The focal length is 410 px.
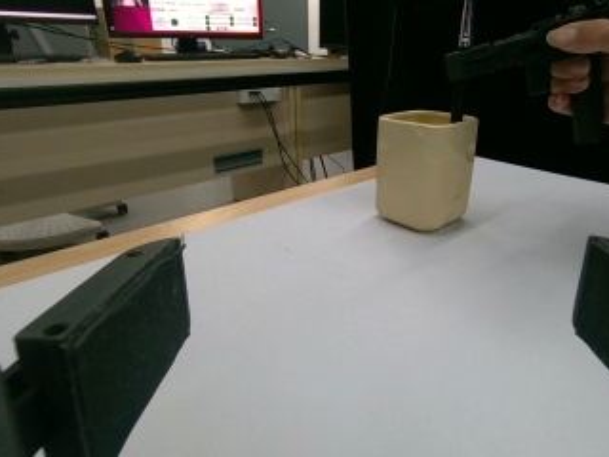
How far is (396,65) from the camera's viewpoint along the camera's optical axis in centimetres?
144.1

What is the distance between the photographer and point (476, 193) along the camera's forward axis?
52.1cm

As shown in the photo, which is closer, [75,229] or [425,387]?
[425,387]

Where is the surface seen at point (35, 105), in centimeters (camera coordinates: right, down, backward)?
(-57.1, -26.2, -92.0)

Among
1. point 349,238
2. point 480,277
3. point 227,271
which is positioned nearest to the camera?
point 480,277

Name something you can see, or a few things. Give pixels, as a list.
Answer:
- screen (185, 18)
- wooden desk (124, 105)

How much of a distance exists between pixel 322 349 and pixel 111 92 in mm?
972

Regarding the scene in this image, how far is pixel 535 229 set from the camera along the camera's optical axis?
0.41m

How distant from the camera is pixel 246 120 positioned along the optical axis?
158.7 centimetres

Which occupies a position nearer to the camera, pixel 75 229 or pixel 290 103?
pixel 290 103

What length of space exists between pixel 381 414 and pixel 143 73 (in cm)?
125.7

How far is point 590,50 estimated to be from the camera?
29.2 centimetres

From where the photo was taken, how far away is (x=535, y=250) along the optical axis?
37.0cm

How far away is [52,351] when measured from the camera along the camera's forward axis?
5.7 centimetres

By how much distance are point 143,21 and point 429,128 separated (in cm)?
160.9

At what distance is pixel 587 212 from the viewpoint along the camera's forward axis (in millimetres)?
451

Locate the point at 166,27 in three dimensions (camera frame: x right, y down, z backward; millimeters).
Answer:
(-539, -791, -1662)

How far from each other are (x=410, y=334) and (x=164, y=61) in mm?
1382
